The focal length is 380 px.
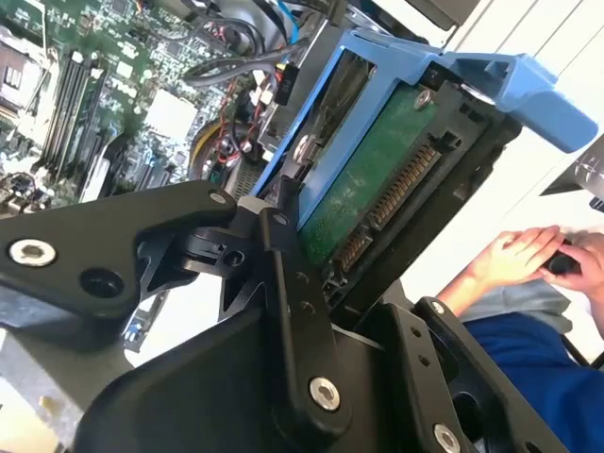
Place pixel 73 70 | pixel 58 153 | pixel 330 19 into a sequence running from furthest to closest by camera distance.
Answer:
pixel 58 153 → pixel 73 70 → pixel 330 19

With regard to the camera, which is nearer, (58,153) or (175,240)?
(175,240)

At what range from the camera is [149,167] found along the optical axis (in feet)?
1.455

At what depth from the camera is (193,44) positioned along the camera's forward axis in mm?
377

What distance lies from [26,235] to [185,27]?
0.368m

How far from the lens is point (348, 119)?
13.0 cm

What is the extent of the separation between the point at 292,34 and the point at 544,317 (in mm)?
855

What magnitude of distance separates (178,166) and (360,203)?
14.93 inches

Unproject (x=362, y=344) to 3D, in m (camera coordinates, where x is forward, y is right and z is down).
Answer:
(0.095, 0.016, 0.030)

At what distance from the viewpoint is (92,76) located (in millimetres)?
374

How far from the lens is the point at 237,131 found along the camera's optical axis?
0.370 metres

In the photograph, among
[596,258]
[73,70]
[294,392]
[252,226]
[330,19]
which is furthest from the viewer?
[596,258]

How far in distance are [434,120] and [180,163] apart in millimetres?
394

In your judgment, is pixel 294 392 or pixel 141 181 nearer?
pixel 294 392

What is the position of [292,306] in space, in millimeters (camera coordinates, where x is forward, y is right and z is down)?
(80, -2, 17)

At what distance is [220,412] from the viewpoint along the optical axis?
6.1 cm

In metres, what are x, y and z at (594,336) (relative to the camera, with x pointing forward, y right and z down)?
(0.899, 0.714, 0.271)

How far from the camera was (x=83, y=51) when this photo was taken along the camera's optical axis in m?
0.379

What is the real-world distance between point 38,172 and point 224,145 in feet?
0.798

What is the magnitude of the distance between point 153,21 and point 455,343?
39.9 cm

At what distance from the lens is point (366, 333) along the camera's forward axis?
0.362ft

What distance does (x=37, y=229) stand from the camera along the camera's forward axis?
0.068 metres

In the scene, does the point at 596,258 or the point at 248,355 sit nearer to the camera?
the point at 248,355
